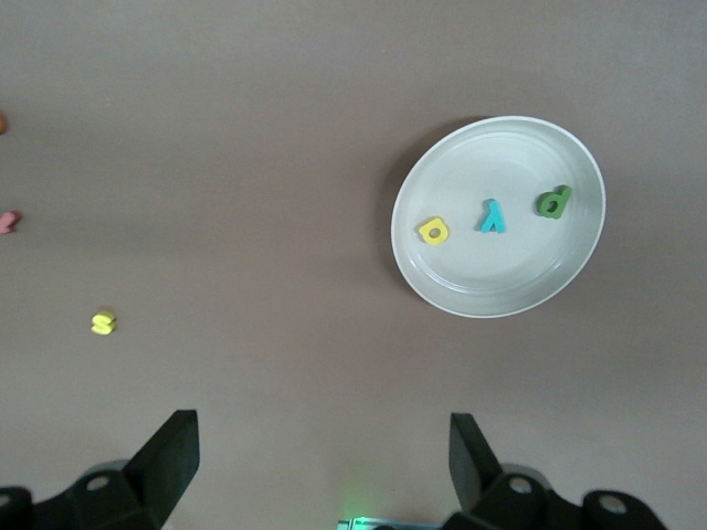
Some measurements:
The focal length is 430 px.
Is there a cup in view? No, there is no cup in view.
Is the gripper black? Yes, it's black.
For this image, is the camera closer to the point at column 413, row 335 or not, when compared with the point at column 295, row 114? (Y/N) N
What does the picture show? A white plate holding three small colored letter-like pieces sits on a plain grayish surface, with a few more small pieces to the left and black gripper fingers at the bottom edge.
